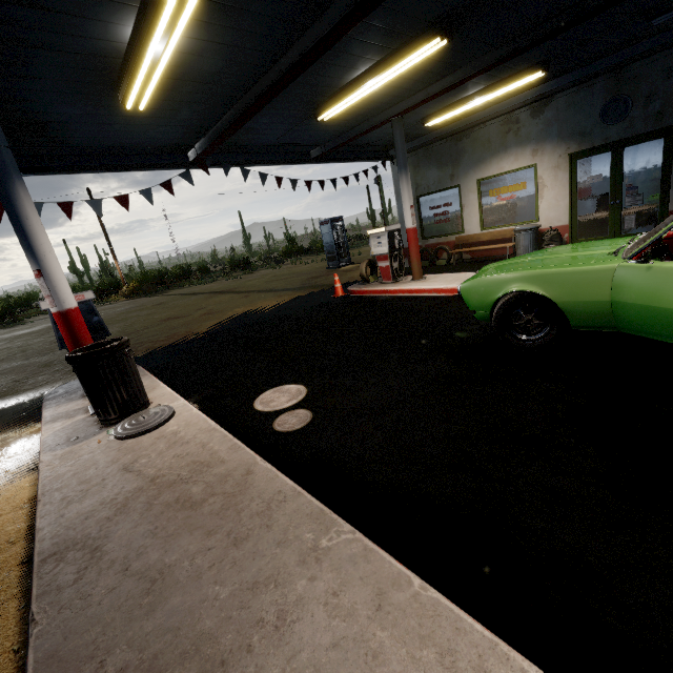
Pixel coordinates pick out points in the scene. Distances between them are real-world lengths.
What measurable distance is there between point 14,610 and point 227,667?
1.73 metres

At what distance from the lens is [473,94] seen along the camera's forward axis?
26.5 ft

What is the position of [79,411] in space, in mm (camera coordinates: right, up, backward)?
(-3540, -1035, -4633)

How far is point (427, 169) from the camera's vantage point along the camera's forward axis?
11.7 metres

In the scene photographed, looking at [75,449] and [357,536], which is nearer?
[357,536]

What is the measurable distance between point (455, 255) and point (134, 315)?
45.4ft

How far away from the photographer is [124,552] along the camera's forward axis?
2062 millimetres

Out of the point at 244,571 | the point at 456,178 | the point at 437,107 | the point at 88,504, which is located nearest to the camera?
the point at 244,571

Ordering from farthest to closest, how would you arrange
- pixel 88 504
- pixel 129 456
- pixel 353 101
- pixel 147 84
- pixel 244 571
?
pixel 353 101 → pixel 147 84 → pixel 129 456 → pixel 88 504 → pixel 244 571

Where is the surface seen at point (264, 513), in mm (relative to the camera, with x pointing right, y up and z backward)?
(-457, -1123, -2133)

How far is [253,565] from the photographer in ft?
5.90

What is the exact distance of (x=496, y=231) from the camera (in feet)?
34.6

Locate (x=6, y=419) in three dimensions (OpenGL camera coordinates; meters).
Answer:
(-5.50, -1.38, -5.62)

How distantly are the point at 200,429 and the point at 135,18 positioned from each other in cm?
431

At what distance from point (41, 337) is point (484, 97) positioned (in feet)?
56.6

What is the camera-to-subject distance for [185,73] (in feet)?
15.3

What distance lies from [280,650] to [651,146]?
11.2m

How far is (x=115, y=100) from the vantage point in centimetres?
499

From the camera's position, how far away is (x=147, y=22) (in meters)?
3.48

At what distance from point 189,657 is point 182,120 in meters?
7.43

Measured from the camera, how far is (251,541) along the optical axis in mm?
1951

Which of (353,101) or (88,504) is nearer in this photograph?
(88,504)

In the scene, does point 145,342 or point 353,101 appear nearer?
point 353,101
